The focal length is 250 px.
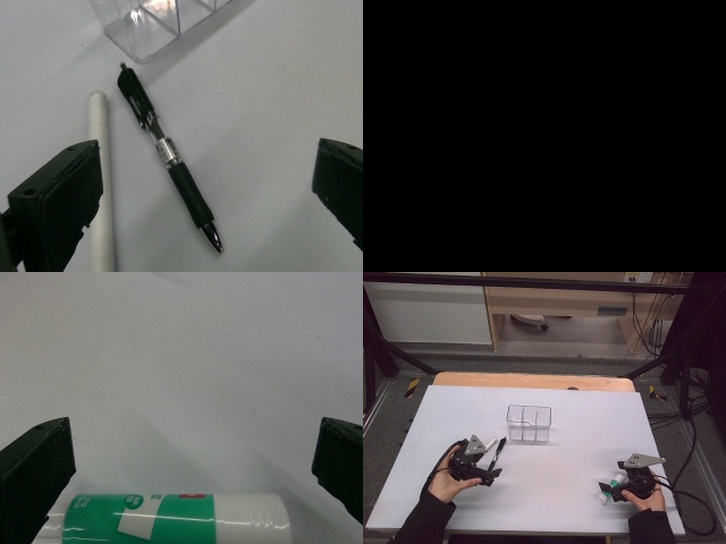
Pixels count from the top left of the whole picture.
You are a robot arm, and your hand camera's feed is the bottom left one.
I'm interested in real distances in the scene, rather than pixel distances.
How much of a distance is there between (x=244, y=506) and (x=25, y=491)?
0.071m

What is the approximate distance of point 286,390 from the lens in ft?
0.484

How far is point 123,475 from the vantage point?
0.125 m

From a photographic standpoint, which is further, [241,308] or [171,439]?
[241,308]

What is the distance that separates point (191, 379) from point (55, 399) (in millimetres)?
88

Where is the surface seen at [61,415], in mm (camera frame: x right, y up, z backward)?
(-74, -5, -148)

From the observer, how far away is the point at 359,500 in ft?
0.245

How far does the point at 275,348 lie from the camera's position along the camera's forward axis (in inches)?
6.53

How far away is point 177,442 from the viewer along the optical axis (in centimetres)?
13.4

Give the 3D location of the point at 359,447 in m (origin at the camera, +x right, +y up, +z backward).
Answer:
(0.051, -0.011, -0.073)

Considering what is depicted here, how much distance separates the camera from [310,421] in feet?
0.447

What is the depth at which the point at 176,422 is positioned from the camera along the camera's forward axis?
0.140m

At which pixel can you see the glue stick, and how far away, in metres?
(174, 517), 0.088 metres

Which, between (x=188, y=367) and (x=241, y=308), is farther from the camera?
(x=241, y=308)

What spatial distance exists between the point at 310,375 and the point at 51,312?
0.677 feet

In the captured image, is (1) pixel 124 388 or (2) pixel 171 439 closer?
(2) pixel 171 439

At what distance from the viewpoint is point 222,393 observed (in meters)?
0.149

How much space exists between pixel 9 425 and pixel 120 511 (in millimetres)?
104
